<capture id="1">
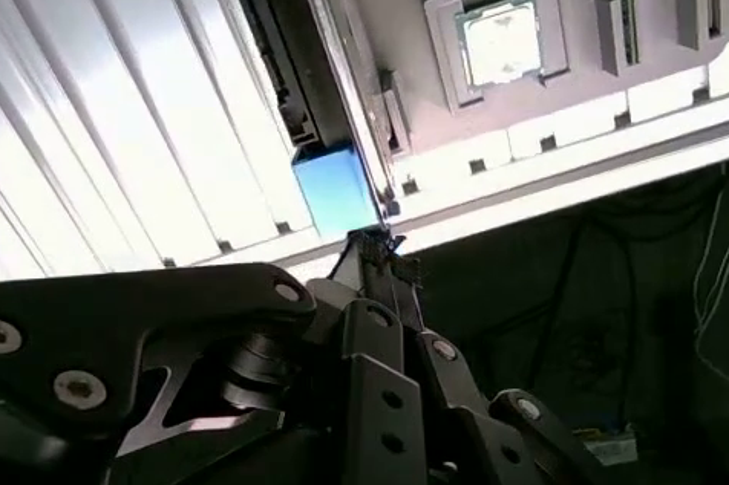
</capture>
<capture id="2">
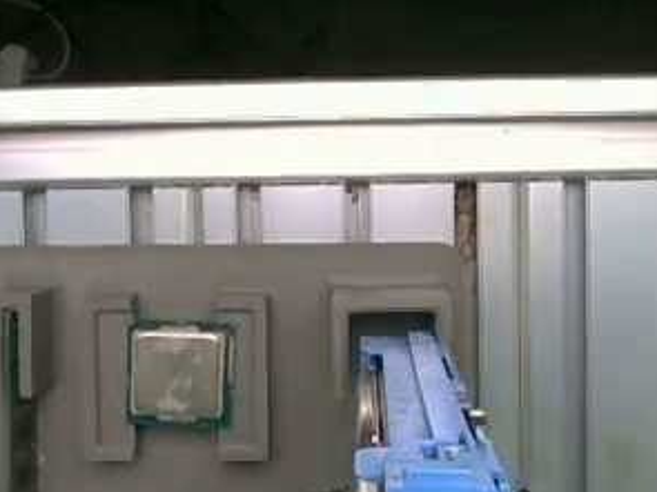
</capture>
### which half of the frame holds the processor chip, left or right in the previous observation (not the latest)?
right

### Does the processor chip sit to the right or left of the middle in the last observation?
left

